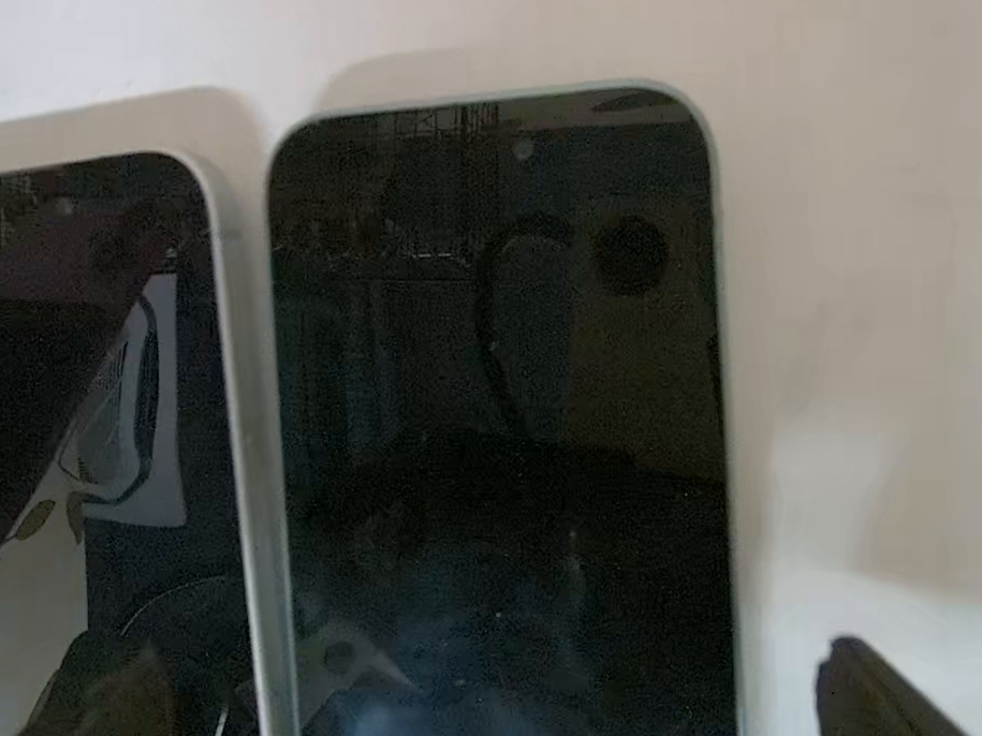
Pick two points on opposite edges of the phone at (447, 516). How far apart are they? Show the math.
Real size ≈ 6.9 cm
Edges: (288, 525), (729, 502)
Size in pixels = √((729 - 288)² + (525 - 502)²) = 442 px
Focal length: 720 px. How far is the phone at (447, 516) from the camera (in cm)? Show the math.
Distance = focal length × real size / size in pixels = 720 × 6.9 / 442 = 11.2 cm
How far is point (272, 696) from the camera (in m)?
0.119
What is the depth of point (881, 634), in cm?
11.0
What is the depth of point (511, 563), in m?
0.111
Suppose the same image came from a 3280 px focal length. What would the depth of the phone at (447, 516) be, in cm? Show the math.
Distance = focal length × real size / size in pixels = 3280 × 6.9 / 442 = 51.2 cm
